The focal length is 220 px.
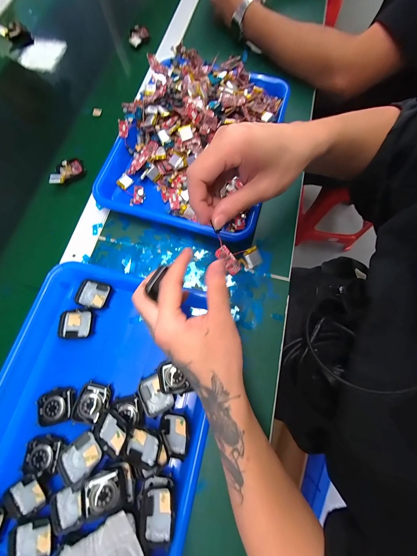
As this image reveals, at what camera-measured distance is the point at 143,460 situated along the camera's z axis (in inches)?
9.58

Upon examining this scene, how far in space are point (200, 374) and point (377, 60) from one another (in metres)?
0.565

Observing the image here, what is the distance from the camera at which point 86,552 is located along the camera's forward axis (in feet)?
0.644

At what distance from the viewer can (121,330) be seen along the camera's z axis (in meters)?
0.303

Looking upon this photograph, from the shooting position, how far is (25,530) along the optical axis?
0.235 meters

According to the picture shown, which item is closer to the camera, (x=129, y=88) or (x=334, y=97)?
(x=334, y=97)

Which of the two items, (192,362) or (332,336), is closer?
(192,362)

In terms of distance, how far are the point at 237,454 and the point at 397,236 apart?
0.298m

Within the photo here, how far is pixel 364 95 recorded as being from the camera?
41.4 centimetres

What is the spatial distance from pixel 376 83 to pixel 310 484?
1004 mm

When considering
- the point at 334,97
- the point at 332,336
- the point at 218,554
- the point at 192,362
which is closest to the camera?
the point at 192,362

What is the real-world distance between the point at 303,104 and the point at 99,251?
0.502 metres

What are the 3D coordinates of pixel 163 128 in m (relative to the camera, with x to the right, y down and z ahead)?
(-0.069, -0.226, 0.325)

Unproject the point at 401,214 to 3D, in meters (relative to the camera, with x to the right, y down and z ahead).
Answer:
(0.227, -0.075, 0.250)

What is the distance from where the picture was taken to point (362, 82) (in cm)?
38.9

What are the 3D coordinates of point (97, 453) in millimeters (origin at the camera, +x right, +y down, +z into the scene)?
(-128, 202, 252)

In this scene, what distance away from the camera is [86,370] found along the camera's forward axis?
0.280 metres

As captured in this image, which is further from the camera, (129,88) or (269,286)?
(129,88)

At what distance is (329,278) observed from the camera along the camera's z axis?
42.8cm

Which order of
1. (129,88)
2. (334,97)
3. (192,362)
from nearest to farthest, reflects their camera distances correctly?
(192,362), (334,97), (129,88)

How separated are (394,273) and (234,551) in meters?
0.374

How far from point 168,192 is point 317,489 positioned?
871 mm

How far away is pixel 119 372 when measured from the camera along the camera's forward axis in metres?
0.285
